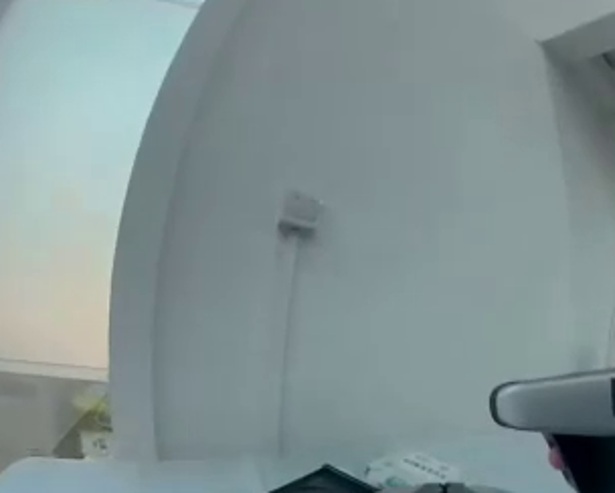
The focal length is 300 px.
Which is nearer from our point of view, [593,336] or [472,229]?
[472,229]

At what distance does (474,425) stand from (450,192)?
0.80m

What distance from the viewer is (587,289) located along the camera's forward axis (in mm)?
1037

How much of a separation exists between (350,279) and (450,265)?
0.32 m

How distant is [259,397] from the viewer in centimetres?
68.1

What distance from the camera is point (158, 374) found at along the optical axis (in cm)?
63.7

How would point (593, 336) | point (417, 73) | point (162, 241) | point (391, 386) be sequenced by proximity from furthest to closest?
1. point (593, 336)
2. point (417, 73)
3. point (391, 386)
4. point (162, 241)

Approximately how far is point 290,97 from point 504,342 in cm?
99.2

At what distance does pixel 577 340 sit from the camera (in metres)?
0.99

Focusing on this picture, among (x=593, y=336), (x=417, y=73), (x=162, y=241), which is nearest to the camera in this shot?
(x=162, y=241)

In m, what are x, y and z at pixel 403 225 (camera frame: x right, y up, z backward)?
(0.250, 0.064, -0.815)

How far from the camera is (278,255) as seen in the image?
0.73 meters

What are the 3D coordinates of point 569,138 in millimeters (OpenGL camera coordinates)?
(1073, 577, -1053)

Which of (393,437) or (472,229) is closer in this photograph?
(393,437)

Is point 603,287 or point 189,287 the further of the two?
point 603,287

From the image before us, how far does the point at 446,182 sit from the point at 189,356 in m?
0.80

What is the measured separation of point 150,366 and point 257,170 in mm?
467

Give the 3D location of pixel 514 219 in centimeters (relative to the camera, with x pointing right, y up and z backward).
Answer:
(69.6, 13.6, -92.3)

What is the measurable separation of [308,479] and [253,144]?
0.67 metres

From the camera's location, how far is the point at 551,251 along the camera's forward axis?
97.1 centimetres

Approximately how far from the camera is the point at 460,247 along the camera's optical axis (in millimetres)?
854

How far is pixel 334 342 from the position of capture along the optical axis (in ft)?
2.42

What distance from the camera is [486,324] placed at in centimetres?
85.6
